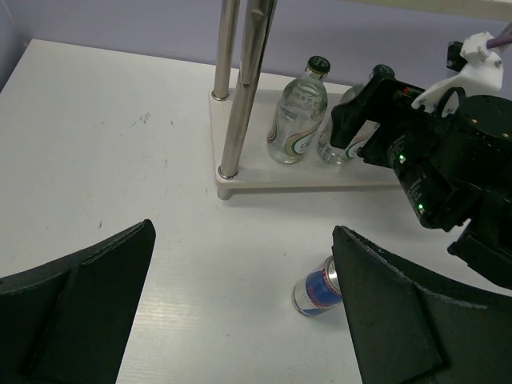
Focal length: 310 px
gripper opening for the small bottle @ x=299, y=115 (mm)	63
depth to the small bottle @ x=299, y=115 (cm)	40.2
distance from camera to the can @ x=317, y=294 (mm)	370
